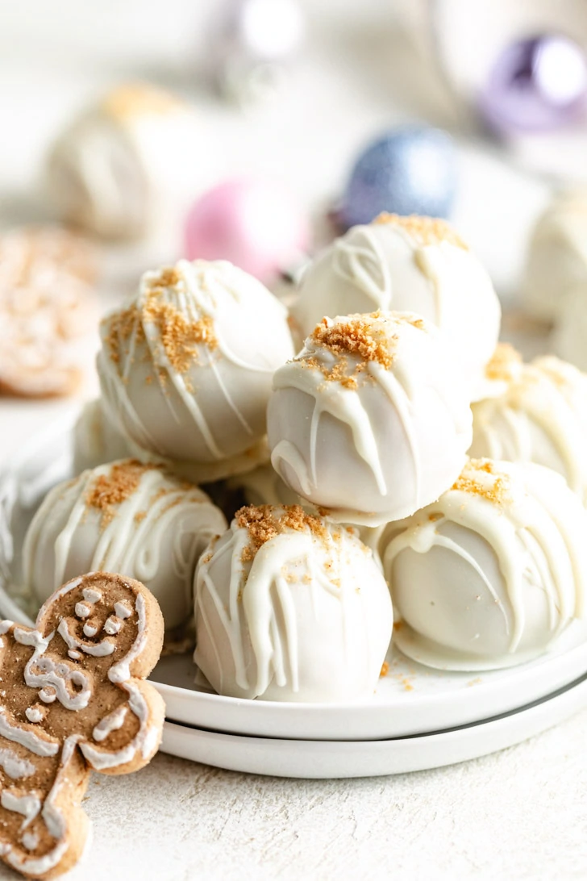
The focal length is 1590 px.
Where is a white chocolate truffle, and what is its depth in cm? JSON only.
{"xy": [194, 364], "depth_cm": 26.3}
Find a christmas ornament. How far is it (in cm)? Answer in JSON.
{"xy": [247, 227], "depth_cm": 39.9}
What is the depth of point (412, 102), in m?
0.57
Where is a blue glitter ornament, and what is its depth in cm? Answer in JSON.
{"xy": [401, 176], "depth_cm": 41.1}
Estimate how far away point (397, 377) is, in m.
0.24
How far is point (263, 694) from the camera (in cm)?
24.6
